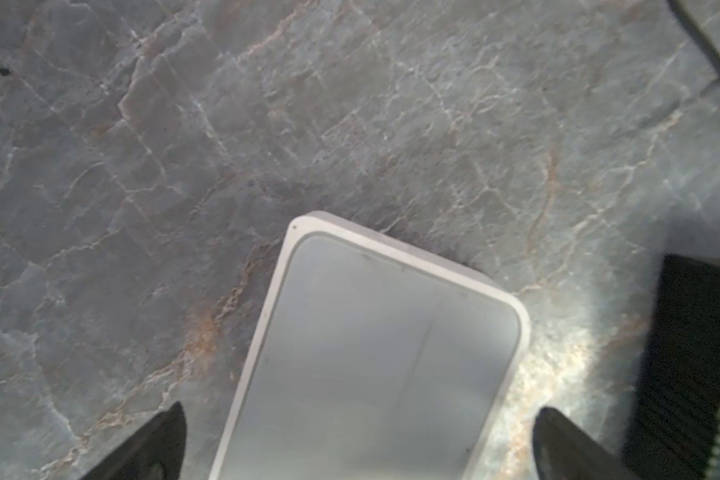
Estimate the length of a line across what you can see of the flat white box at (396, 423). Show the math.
Actual size ≈ 7.0 cm
Edges: (242, 374), (481, 450)
Size in pixels = sqrt((481 - 242)^2 + (450 - 374)^2) = 251 px
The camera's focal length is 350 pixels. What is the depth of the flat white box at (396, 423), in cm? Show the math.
Depth = focal length * actual size / size in pixels = 350 * 7.0 / 251 = 9.8 cm
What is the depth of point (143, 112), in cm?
11.4
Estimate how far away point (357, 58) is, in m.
0.11
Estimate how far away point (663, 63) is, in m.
0.10
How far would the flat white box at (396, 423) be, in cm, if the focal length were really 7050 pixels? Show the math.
Depth = focal length * actual size / size in pixels = 7050 * 7.0 / 251 = 196.6 cm
